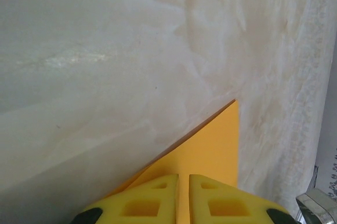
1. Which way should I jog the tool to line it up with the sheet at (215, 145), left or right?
My answer: right.
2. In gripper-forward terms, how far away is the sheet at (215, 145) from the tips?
0.035 m forward.
